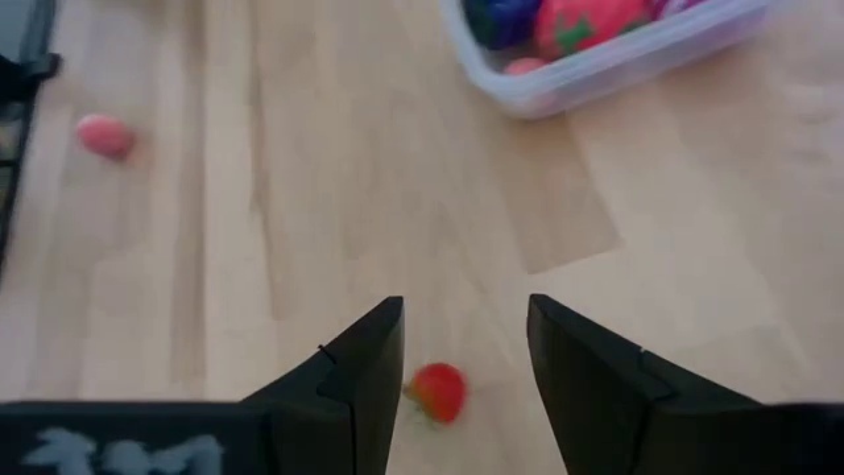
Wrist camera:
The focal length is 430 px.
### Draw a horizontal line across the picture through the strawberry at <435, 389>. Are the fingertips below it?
No

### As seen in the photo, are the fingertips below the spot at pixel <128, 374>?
No

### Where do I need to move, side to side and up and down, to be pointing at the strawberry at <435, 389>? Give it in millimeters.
Left: 5 millimetres, then down: 74 millimetres

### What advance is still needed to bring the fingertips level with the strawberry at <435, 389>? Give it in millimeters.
Approximately 59 millimetres

